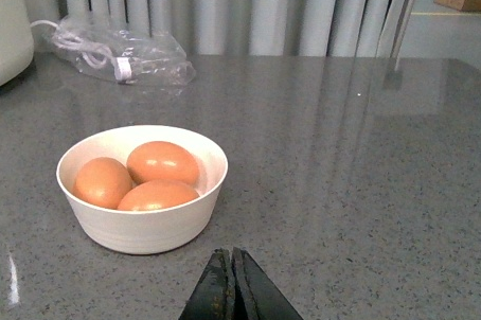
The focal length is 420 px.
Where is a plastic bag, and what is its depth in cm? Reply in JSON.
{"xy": [104, 50], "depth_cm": 59.5}
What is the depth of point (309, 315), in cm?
24.3
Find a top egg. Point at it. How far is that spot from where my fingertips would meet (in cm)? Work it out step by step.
Where the fingertips would meet: pixel (219, 262), depth ≈ 10.0 cm
Top egg: pixel (156, 159), depth ≈ 31.6 cm
Forward = object depth - fingertip depth = 31.6 - 10.0 = 21.6 cm
Right of the fingertips ≈ -3.0 cm
Down from the fingertips ≈ -2.8 cm
Total distance = √(forward² + right² + down²) = √(21.6² + (-3.0)² + (-2.8)²) = 22.0 cm
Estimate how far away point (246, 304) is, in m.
0.080
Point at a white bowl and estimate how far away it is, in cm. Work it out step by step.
Position in the image: (154, 231)
Edges: (63, 189), (219, 189)
Span in the image = 219 - 63 = 156 px
Actual span ≈ 10.4 cm
Distance = focal length · actual span / span in the image = 420 · 10.4 / 156 = 28.0 cm
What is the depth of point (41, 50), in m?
0.692
